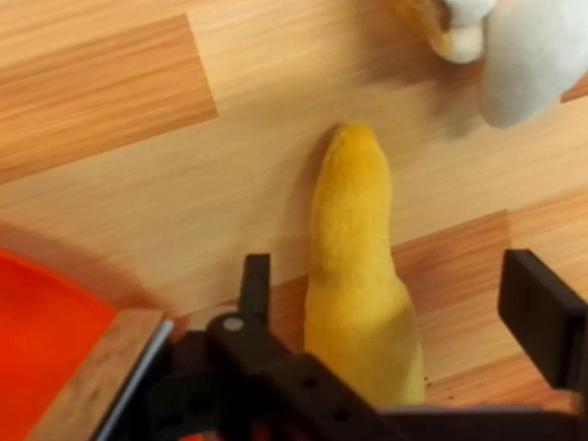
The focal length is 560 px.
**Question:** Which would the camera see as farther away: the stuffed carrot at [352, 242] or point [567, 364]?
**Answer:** stuffed carrot at [352, 242]

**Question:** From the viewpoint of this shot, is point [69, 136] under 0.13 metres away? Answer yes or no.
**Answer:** No.

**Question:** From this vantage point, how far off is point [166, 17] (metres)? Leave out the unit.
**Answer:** 0.16

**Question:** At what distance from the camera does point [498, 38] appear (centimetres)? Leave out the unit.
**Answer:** 15

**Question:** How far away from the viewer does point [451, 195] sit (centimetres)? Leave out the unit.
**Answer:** 19

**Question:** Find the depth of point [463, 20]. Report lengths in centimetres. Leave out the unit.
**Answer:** 14

